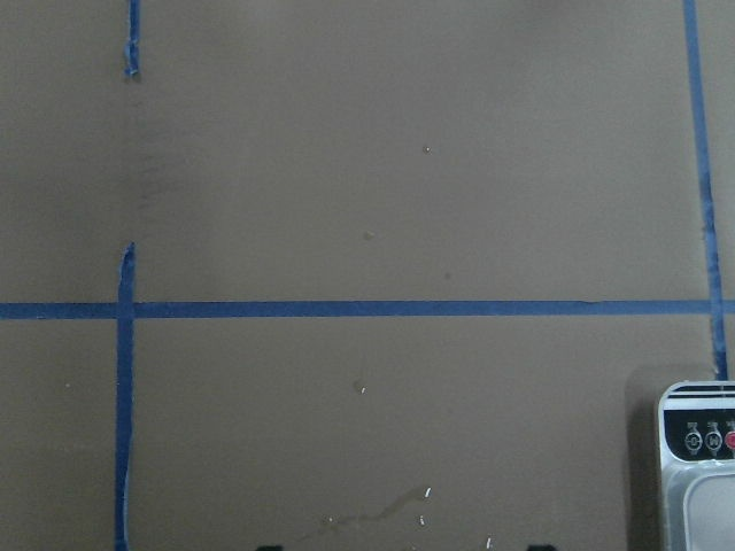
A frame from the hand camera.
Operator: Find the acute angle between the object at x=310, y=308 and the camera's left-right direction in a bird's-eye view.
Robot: ~0 deg.
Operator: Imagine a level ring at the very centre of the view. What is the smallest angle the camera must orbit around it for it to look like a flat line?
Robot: ~81 deg.
